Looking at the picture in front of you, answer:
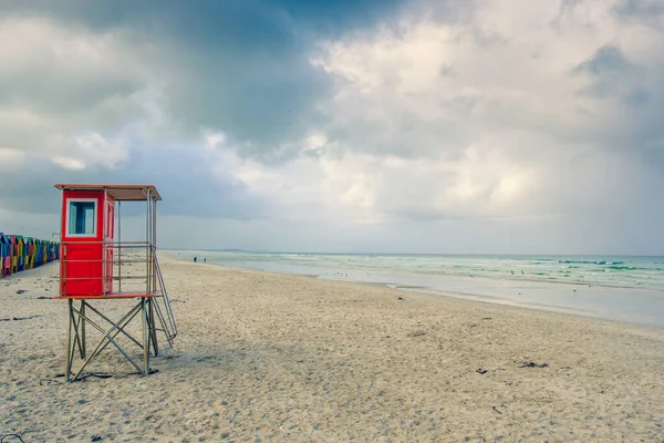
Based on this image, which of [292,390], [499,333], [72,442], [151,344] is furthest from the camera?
[499,333]

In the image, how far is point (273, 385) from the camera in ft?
26.1

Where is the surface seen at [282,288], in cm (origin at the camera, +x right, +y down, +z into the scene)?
(-269, 365, 2519)

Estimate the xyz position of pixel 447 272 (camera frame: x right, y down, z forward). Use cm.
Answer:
(1235, 550, 4928)

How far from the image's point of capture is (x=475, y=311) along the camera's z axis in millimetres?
17219

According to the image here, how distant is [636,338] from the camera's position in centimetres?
1313

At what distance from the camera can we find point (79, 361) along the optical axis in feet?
30.4

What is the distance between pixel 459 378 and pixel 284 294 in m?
14.5

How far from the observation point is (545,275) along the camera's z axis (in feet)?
152

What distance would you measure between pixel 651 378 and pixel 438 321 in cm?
645

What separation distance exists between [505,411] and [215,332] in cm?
788

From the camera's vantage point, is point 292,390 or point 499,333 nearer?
point 292,390

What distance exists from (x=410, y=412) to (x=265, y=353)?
4238 millimetres

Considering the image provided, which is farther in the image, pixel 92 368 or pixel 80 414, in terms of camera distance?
pixel 92 368

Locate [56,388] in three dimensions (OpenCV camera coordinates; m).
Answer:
(-4.51, 2.73, 7.57)

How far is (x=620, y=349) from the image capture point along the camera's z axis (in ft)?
37.6

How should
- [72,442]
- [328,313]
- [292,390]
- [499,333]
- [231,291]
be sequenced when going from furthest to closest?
1. [231,291]
2. [328,313]
3. [499,333]
4. [292,390]
5. [72,442]

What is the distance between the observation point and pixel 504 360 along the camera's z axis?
10.1 meters

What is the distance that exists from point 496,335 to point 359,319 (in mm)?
4304

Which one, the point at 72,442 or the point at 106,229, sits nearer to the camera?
the point at 72,442

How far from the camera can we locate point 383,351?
35.0 ft

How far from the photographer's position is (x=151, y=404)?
6.90 metres

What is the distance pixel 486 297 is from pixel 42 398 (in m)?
21.5
